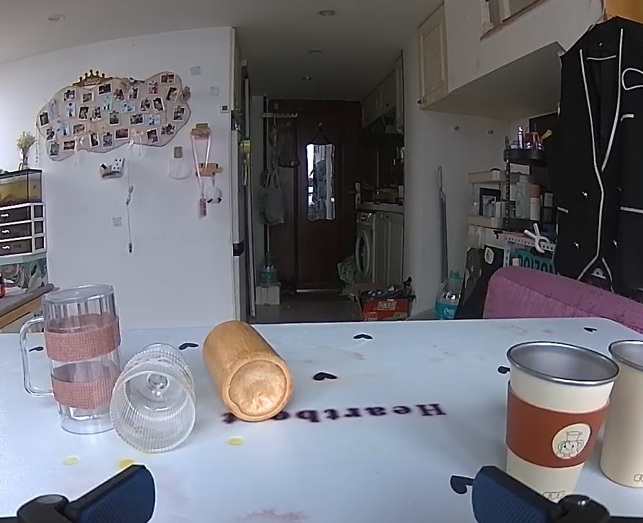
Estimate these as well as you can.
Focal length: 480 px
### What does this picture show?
Several cups, some standing and some lying on their sides, sit on a white table in a home, with a hallway leading to a dark door behind them.

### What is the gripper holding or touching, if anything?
Nothing

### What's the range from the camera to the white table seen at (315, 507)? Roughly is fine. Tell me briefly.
The depth is 30 cm.

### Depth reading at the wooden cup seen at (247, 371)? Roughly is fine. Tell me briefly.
43 cm, roughly.

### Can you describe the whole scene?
A white table with dark heart shapes and lettering holds a glass mug with pink bands, a clear ribbed glass and a wooden cup on their sides, and two cream cups at the right. Behind it, a white wall has a board covered in small photos, and a hallway leads past a washing machine to a dark door. On the right are a pink seat back, cluttered shelves and a hanging black garment with white trim.

